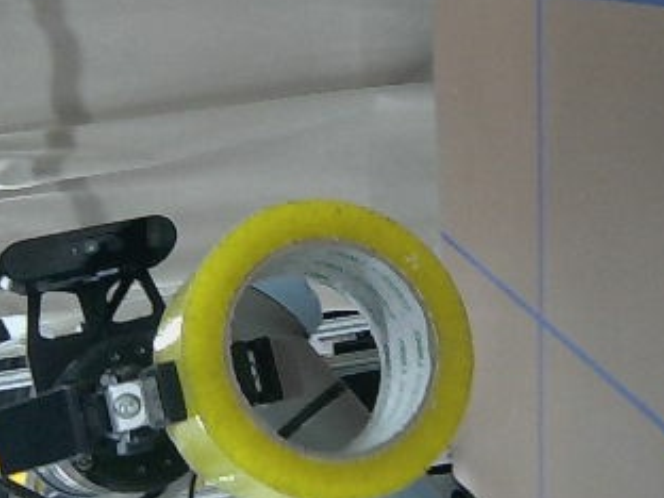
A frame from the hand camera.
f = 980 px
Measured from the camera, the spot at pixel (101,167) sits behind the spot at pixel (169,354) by 165 cm.
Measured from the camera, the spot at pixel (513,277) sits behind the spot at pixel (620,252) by 31 cm.
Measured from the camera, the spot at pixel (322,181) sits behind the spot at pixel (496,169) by 84 cm.
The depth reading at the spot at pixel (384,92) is 210 cm.
